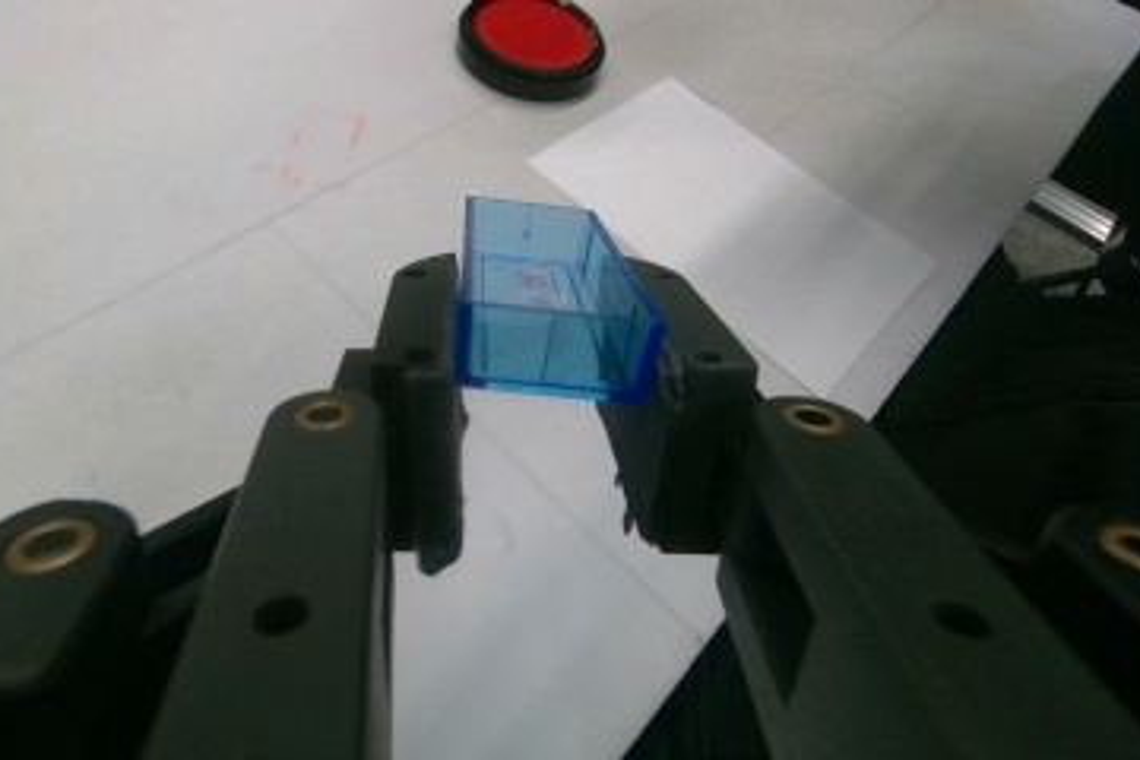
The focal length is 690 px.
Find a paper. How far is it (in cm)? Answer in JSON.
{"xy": [802, 273], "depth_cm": 27.7}
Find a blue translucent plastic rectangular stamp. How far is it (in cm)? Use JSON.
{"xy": [562, 324], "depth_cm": 8.9}
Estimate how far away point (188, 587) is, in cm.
6.7
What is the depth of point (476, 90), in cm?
30.5
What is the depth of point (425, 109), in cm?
29.3
